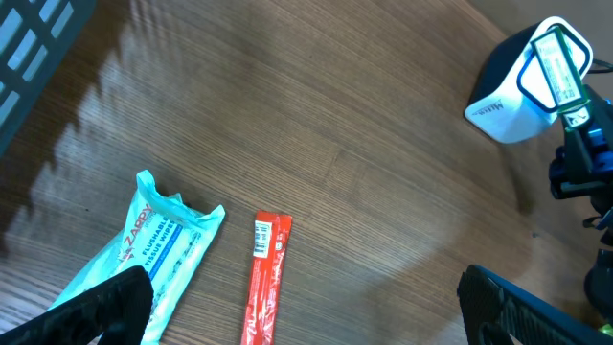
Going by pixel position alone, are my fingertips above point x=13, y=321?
Yes.

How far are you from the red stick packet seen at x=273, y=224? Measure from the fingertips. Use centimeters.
20.5 cm.

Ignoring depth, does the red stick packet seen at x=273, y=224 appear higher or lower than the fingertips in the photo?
Higher.

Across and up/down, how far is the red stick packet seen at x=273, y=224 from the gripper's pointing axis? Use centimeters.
Left: 3.2 cm; down: 10.3 cm.

